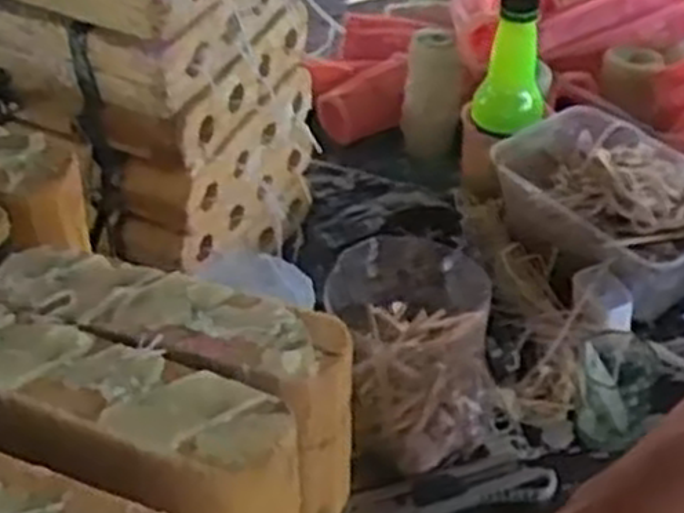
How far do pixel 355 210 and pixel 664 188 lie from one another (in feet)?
0.81

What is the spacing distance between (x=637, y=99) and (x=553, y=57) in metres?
0.09

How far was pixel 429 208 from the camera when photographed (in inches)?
33.08

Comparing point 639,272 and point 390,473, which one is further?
point 639,272

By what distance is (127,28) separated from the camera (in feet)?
2.03

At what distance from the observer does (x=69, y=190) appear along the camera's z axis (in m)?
0.56

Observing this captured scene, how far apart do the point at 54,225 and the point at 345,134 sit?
1.653 ft

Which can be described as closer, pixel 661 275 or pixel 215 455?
pixel 215 455

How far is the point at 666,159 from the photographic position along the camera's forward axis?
30.81 inches

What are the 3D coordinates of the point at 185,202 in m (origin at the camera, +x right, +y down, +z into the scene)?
(-0.099, -0.034, 0.683)

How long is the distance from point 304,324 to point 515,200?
0.37 meters

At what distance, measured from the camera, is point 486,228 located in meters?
0.82

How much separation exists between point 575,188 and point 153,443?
461 millimetres

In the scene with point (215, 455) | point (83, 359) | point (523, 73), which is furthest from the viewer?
point (523, 73)

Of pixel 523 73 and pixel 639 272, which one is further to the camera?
pixel 523 73

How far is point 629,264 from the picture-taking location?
72.1 centimetres

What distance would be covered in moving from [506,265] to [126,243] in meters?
0.27

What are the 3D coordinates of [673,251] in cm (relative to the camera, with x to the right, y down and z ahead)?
(23.1, -0.3, 74.0)

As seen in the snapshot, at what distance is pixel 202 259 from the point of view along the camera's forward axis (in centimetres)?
73.3

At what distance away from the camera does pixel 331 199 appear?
0.88 metres

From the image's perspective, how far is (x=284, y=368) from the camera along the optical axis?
0.44 meters

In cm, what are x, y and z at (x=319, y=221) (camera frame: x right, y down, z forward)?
(-1.8, -2.8, 86.0)

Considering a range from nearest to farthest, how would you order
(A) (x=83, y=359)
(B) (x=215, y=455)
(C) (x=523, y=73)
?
(B) (x=215, y=455) → (A) (x=83, y=359) → (C) (x=523, y=73)
